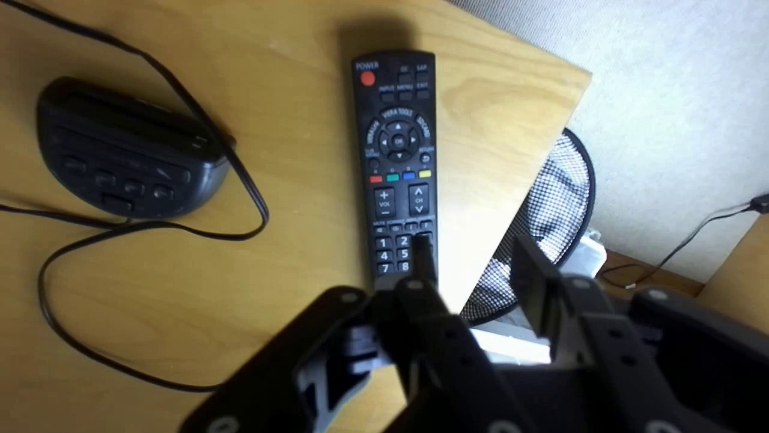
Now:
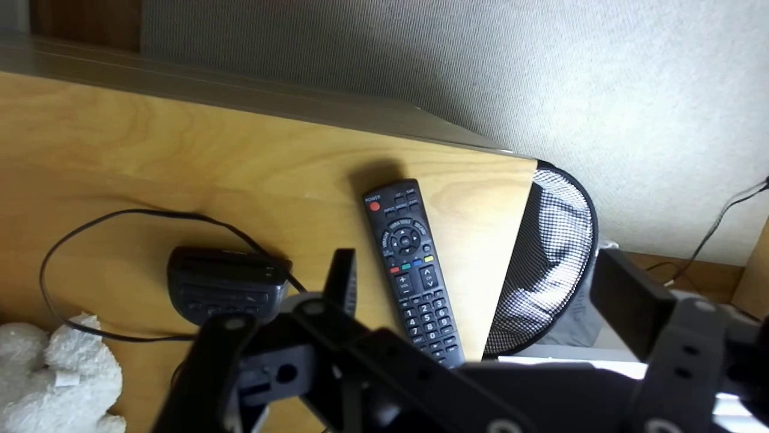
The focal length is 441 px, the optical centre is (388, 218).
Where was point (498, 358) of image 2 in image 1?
hidden
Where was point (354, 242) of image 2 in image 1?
[328, 131]
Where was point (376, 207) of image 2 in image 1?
[369, 80]
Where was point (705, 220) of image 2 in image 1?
[681, 230]
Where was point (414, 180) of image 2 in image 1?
[430, 55]
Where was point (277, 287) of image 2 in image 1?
[206, 165]
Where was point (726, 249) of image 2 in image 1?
[693, 264]
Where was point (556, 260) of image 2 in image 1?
[540, 234]
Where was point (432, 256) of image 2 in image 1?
[430, 171]
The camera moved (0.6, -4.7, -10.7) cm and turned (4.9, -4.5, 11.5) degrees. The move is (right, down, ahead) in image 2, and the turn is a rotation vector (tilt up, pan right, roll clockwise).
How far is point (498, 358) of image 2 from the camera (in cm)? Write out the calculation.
Match in image 1: hidden, so can't triangulate
Estimated depth ≈ 87.3 cm
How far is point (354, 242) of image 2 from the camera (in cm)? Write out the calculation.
Match in image 1: (328, 131)
Lens distortion: small
Corrected for the turn = (328, 131) rotated by (-4.9, 4.5, -11.5) degrees = (351, 180)
Disparity in y = 180 - 242 = -62 px
Pixels from centre = 180 - 218 = -38 px
Depth = (focal length · move down - pixels from centre · move ahead) / disparity = (441 · (-4.7) - (-38) · (-10.7)) / (-62) = (-2072.7 - 406.6) / (-62) = -2479.3 / (-62) = 40.0 cm
